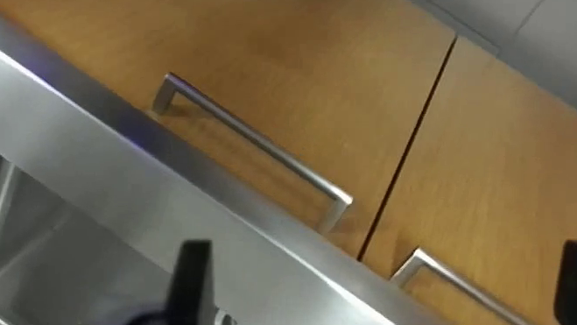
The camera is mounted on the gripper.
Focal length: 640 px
Prompt: If you measured from the camera, would the bar handle near (489, 305) or the closed door near (555, 191) be closer?
Response: bar handle

Prompt: If you measured from the camera, would point (470, 306) or point (314, 76) be closer?
Response: point (470, 306)

Prompt: If you measured from the camera, would point (343, 225) or point (524, 23) be closer?
Response: point (343, 225)

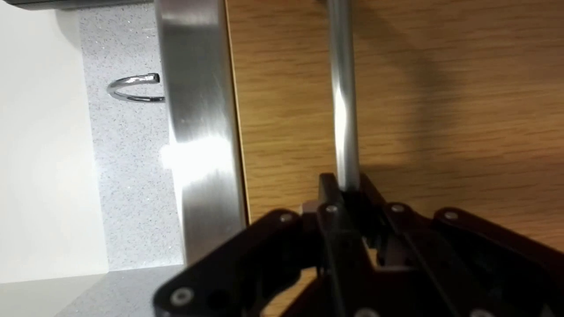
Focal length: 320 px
Prompt: If you measured from the camera, would the metal handle near (344, 101) or point (158, 194) be closer?
Response: metal handle near (344, 101)

Prompt: If you measured from the camera, would point (482, 27) or point (112, 139) be closer?
Response: point (482, 27)

Prompt: If you measured from the camera, would point (79, 162) or point (388, 50) be closer?
Response: point (388, 50)

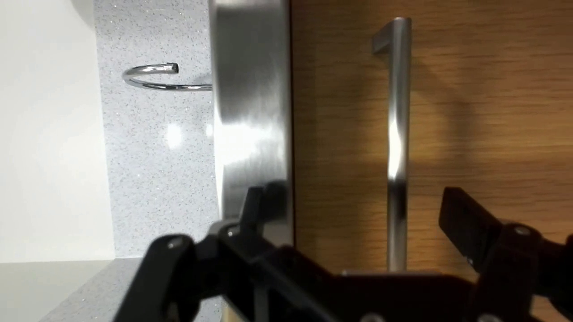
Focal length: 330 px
Prompt: If you measured from the camera, would the metal handle near (398, 133) or point (9, 141) be closer?
Response: metal handle near (398, 133)

Prompt: If you measured from the camera, would point (306, 221) or point (122, 105) be closer?
Response: point (306, 221)

Prompt: If you measured from the camera, would point (2, 267) or point (439, 49) be closer?
Response: point (439, 49)

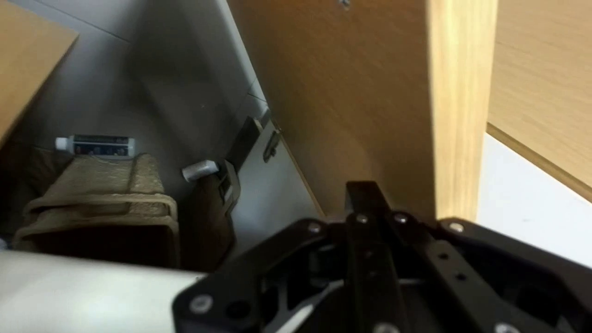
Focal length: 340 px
Prompt: If you measured from the camera, would point (495, 298) or the tan bin near (101, 204) be closer?
Response: point (495, 298)

Prompt: If you measured from the camera, would point (228, 128) or the small bottle near (101, 146) be closer?
Response: small bottle near (101, 146)

Prompt: If you measured from the camera, would point (427, 317) or point (171, 68) be closer?
Response: point (427, 317)

